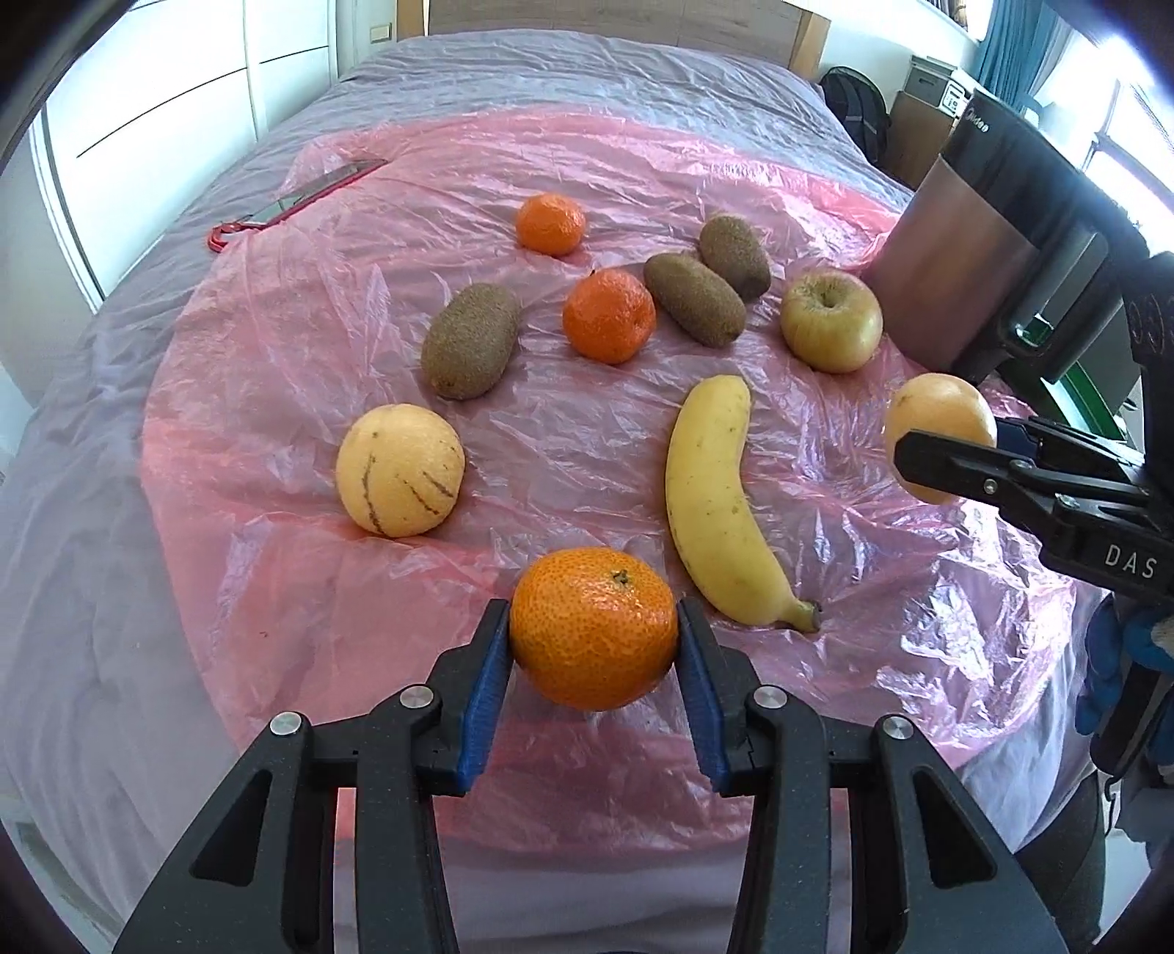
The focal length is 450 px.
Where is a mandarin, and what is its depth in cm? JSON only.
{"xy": [593, 628], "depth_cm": 9.7}
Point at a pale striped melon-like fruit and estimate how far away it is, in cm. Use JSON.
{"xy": [400, 470], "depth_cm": 14.9}
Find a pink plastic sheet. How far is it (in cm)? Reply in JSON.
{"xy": [294, 368], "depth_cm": 18.6}
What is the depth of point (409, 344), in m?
0.201
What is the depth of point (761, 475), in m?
0.182
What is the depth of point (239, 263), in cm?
22.0
